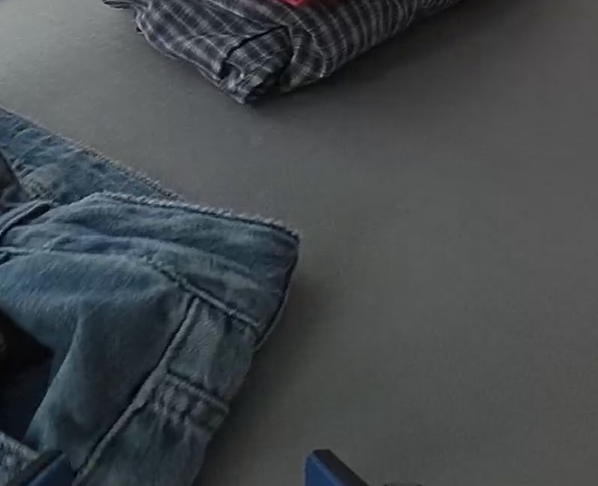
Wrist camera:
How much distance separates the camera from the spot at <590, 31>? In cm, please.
Roughly 32.2 cm.
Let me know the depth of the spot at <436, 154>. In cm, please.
Roughly 25.5 cm.
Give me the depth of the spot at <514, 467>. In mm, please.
Roughly 164 mm.
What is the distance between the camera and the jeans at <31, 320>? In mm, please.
Roughly 156 mm.
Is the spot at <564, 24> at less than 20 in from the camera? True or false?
True.
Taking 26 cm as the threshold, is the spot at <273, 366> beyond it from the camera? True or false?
False.
